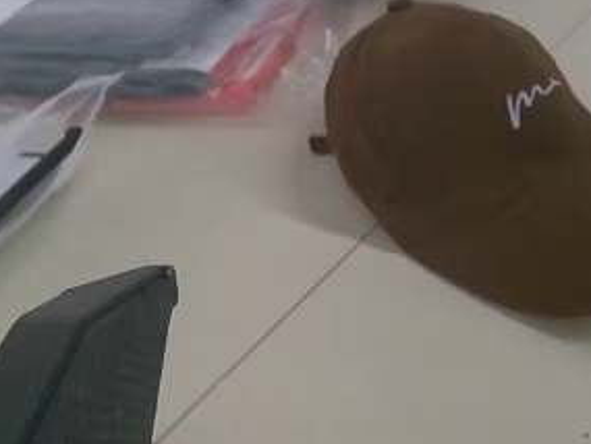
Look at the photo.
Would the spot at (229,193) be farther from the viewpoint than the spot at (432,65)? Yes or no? Yes.
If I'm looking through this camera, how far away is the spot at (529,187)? The spot at (529,187) sits about 41.5 centimeters away.
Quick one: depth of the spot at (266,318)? About 42.5 centimeters.
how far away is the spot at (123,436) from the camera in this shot The depth is 8.3 centimeters.
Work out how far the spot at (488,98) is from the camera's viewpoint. It's about 41.8 centimeters away.
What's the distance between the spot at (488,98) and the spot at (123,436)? Roughly 36.4 centimeters.
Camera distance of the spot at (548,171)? Roughly 41.5 centimeters from the viewpoint.
